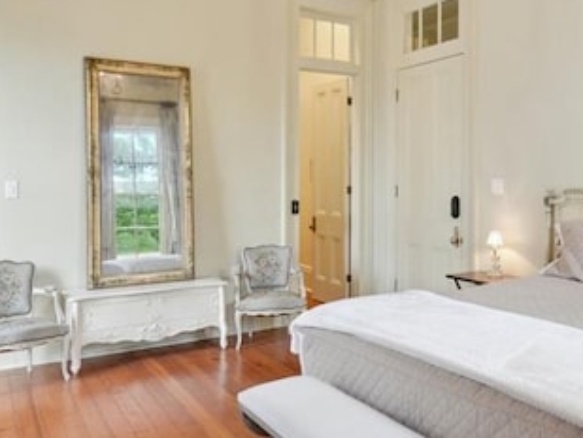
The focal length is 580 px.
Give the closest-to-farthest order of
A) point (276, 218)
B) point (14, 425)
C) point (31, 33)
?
point (14, 425) < point (31, 33) < point (276, 218)

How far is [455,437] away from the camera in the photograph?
1.91 m

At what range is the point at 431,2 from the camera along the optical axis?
16.1 feet

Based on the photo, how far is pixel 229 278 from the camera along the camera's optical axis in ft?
16.6

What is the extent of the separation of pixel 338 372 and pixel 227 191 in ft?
8.83

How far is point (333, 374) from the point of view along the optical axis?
2.61 meters

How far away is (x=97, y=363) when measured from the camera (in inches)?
175

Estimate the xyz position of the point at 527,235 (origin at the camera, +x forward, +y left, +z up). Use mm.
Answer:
(4009, -1684, -115)

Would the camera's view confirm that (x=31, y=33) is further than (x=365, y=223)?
No

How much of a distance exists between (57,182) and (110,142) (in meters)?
0.46

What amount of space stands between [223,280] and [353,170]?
169cm

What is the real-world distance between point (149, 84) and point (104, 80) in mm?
325

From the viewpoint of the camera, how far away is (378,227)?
220 inches

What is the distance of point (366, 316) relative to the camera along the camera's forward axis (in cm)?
247

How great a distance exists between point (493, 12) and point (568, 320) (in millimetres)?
2718

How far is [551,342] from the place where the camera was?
1.94m

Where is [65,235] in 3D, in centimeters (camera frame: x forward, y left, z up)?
(444, 161, -11)

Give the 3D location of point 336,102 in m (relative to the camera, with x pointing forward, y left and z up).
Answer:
(5.99, -0.48, 1.20)

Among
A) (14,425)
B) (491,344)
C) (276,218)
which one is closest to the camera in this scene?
(491,344)

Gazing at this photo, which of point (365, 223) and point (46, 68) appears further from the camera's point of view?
point (365, 223)

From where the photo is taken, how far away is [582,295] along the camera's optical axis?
2872mm

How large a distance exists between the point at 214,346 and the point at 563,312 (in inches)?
117

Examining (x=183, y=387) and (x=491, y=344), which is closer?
(x=491, y=344)
